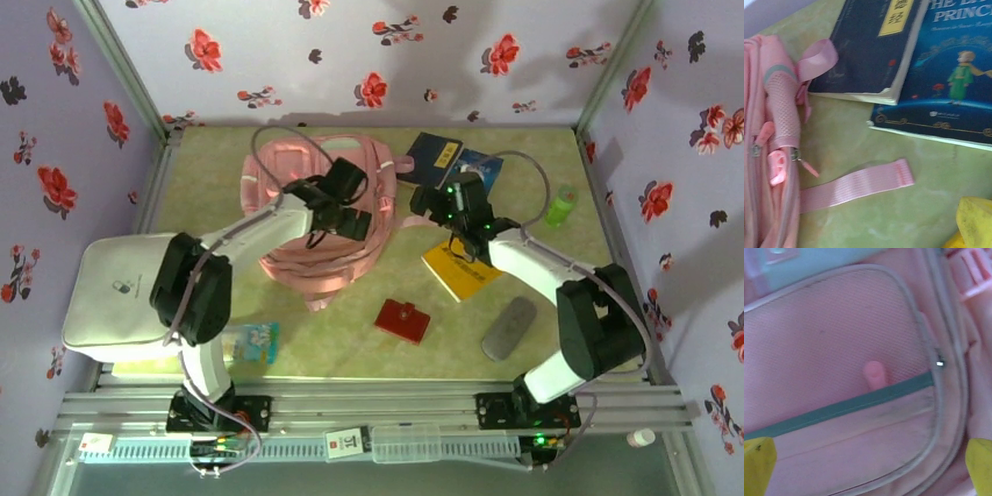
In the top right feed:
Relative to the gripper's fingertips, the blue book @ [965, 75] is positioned 11 centimeters right, 3 centimeters up and 14 centimeters forward.
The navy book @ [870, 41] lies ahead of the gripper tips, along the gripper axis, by 21 centimeters.
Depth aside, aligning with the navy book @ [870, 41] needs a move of 3 centimeters right and 5 centimeters up.
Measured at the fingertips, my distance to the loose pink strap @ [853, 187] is 13 centimeters.
